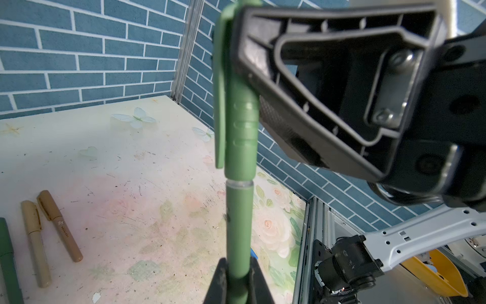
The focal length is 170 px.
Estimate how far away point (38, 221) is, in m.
0.272
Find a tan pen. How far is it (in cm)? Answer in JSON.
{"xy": [48, 205], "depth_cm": 28.9}
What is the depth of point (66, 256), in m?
0.264
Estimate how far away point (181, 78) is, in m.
0.723
